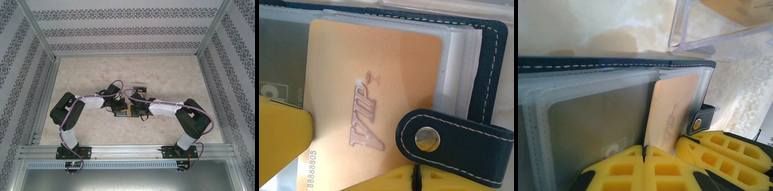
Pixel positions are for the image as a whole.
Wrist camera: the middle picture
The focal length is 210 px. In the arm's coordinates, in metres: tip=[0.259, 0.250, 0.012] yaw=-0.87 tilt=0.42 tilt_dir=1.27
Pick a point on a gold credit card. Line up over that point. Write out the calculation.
Gold credit card: pixel (373, 87)
Where the gripper would land: (419, 170)
Offset right in the picture ≈ -0.017 m
Offset up in the picture ≈ 0.039 m
Picture right, in the arm's axes = (cos(yaw), sin(yaw)) = (cos(-0.87), sin(-0.87)) = (0.645, -0.764)
Picture up, in the arm's axes = (-sin(yaw), cos(yaw)) = (0.764, 0.645)
Move = offset right × picture right + offset up × picture up = -0.017 × (0.645, -0.764) + 0.039 × (0.764, 0.645) = (0.019, 0.038) m
Target = tip + move = (0.259, 0.250) + (0.019, 0.038) = (0.278, 0.288) m
Distance to move = √(0.019² + 0.038²) = 0.042 m
Already lined up (within 0.02 m)? 0.042 ≥ 0.02, so no
